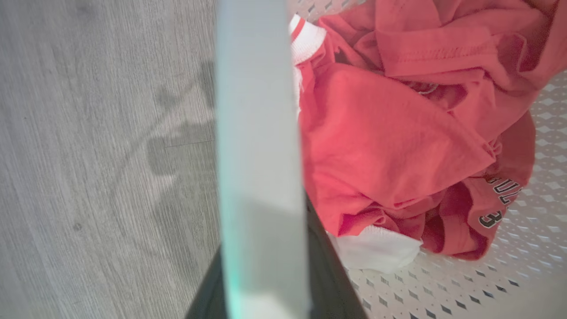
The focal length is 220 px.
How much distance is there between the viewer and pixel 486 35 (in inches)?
4.65

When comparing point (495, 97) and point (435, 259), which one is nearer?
point (495, 97)

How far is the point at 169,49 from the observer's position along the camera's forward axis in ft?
0.83

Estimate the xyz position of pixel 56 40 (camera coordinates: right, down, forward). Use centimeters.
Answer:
(-25.8, -12.9, 23.1)

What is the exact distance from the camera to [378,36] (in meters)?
0.12

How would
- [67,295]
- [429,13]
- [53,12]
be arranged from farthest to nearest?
[67,295] > [53,12] > [429,13]

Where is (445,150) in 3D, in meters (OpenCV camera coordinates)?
(0.108, -0.002, 0.140)

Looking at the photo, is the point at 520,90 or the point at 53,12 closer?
the point at 520,90

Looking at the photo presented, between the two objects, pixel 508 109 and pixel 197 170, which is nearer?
pixel 508 109

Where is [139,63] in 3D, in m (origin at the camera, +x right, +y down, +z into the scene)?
(-0.168, -0.107, 0.250)

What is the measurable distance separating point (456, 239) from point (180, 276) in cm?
32.1

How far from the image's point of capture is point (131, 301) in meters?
0.29

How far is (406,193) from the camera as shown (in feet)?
0.48

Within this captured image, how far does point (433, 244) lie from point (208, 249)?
261 millimetres

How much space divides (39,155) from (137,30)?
0.621 feet

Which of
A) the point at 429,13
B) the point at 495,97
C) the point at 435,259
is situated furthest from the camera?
the point at 435,259

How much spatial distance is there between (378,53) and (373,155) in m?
0.06

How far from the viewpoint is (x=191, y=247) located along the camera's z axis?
0.29m

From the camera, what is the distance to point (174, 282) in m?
0.29

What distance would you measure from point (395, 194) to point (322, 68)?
9.7cm

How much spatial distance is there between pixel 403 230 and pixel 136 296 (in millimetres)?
344

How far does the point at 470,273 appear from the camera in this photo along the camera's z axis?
16.2 centimetres

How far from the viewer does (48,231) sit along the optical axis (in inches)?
10.05
